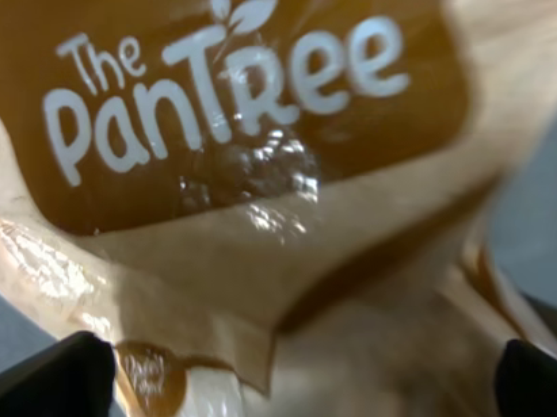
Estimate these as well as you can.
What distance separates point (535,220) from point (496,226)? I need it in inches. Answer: 0.4 in
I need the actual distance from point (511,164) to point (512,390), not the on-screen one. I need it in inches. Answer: 2.2 in
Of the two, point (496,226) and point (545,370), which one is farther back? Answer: Point (496,226)
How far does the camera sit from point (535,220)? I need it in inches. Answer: 4.5 in
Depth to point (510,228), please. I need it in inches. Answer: 4.6 in
